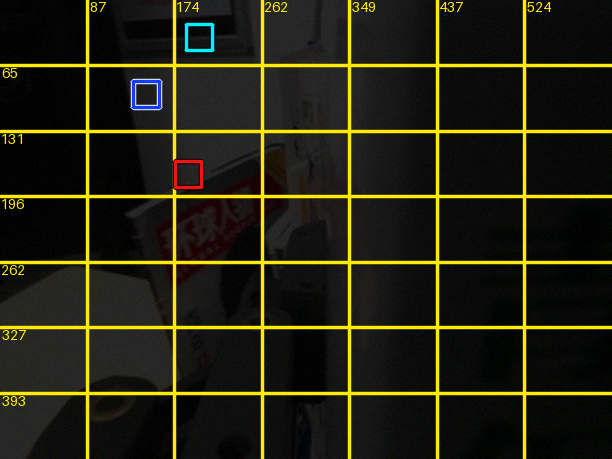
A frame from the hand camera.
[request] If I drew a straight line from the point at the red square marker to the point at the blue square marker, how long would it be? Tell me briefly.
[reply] Roughly 1.2 ft in a straight line.
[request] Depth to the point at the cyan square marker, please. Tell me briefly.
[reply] About 5.2 ft.
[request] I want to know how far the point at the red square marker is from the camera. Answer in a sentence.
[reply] It's roughly 6.2 ft from the lens.
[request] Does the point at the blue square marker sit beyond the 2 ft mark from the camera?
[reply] Yes.
